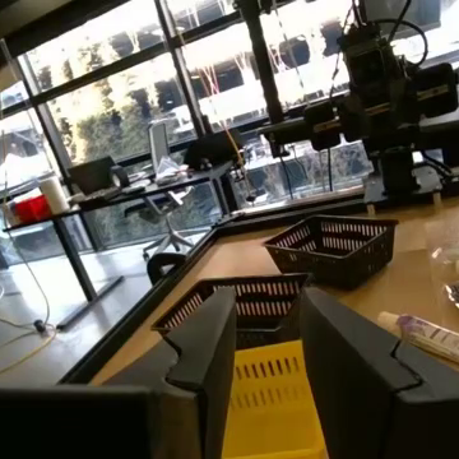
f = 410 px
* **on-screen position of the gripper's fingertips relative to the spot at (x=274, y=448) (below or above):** above
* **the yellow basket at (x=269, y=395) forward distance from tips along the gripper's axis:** 18.3 cm
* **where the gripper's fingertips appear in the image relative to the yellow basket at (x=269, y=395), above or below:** above
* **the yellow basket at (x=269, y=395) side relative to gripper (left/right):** right
